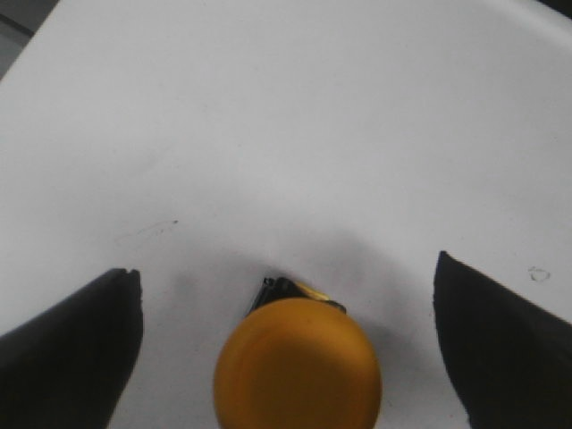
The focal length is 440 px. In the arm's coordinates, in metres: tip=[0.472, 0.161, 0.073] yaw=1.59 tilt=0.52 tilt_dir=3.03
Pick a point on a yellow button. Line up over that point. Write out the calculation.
Yellow button: pixel (298, 366)
Where the gripper would land: (285, 321)
Gap right in the picture ≈ 0.002 m
Gap up in the picture ≈ -0.007 m
Picture right, in the arm's axes = (cos(yaw), sin(yaw)) = (cos(1.59), sin(1.59)) = (-0.019, 1.000)
Picture up, in the arm's axes = (-sin(yaw), cos(yaw)) = (-1.000, -0.019)
Move = gap right · picture right + gap up · picture up = 0.002 · (-0.019, 1.000) + (-0.007) · (-1.000, -0.019) = (0.007, 0.002) m
New position = tip + move = (0.472, 0.161) + (0.007, 0.002) = (0.479, 0.163) m
Distance to move = √(0.007² + 0.002²) = 0.007 m
Lined up before moving (within 0.02 m)? 0.007 < 0.02, so yes
